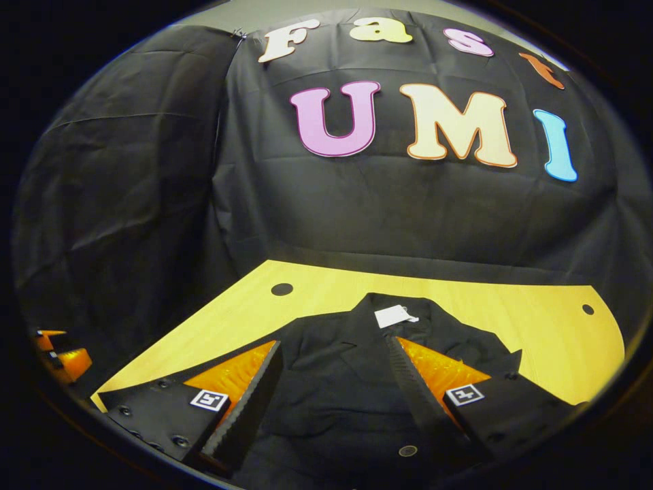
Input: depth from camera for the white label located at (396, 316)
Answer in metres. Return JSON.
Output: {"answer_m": 0.385}
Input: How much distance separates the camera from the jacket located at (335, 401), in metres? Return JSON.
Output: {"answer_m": 0.211}
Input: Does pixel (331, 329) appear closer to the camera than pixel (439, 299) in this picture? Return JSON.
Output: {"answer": true}
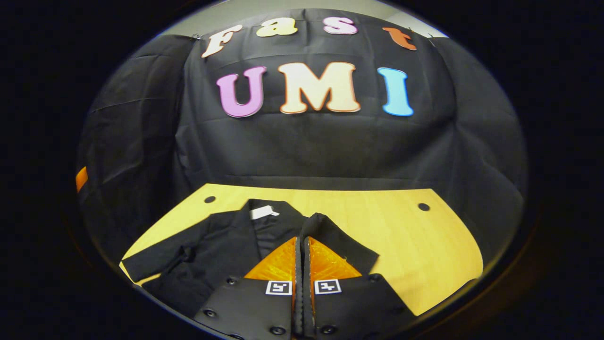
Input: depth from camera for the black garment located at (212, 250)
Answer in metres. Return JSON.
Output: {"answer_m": 0.316}
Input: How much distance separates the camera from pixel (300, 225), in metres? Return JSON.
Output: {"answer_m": 0.412}
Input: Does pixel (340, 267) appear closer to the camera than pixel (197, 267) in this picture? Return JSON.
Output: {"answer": true}
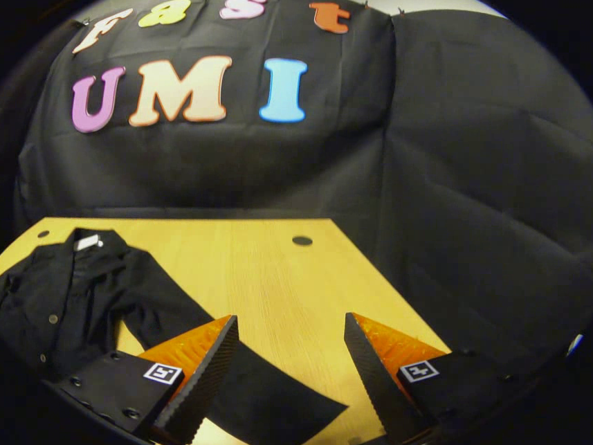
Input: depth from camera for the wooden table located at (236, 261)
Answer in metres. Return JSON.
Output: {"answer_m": 0.452}
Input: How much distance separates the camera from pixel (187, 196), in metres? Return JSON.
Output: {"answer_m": 0.782}
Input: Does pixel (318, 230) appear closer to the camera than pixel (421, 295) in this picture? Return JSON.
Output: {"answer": true}
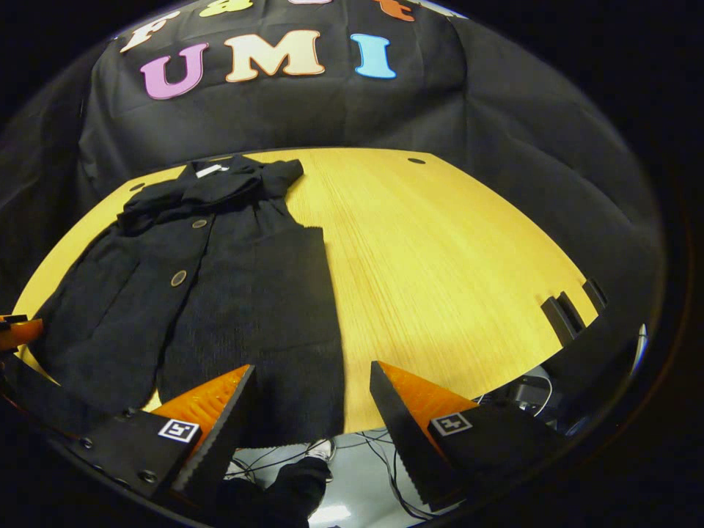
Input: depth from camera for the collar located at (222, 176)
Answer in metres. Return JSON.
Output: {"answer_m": 0.330}
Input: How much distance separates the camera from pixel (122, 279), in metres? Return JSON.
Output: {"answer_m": 0.186}
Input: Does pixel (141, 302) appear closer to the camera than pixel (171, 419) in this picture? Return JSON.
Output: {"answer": false}
